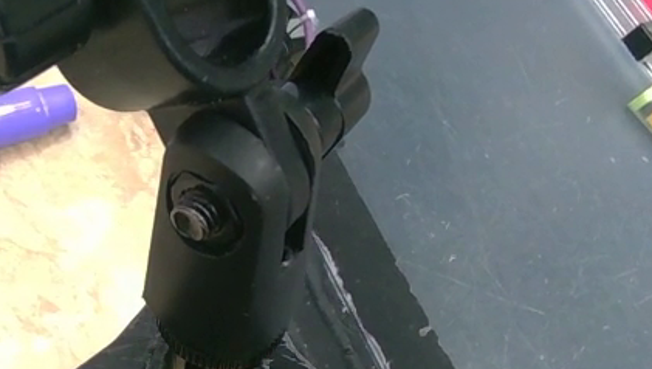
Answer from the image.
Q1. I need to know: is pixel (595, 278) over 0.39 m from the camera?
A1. yes

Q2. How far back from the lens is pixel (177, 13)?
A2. 0.075 m

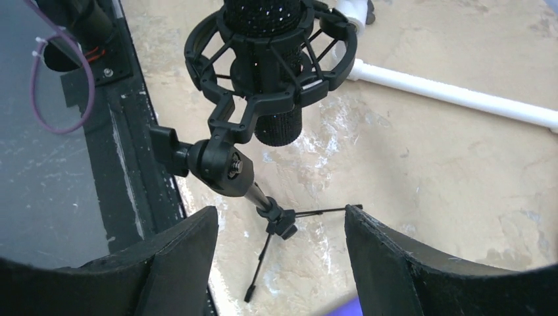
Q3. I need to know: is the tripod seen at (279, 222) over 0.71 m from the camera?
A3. no

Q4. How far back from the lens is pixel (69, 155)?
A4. 0.442 m

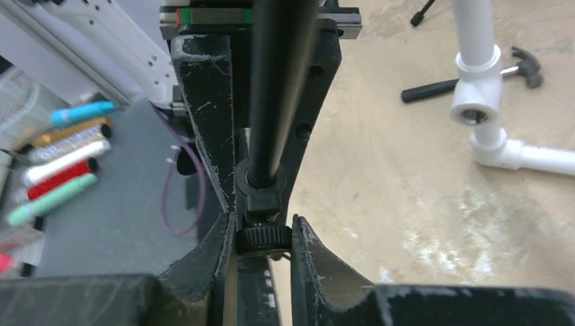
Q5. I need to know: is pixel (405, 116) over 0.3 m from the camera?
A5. yes

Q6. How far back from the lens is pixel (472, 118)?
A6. 0.330 m

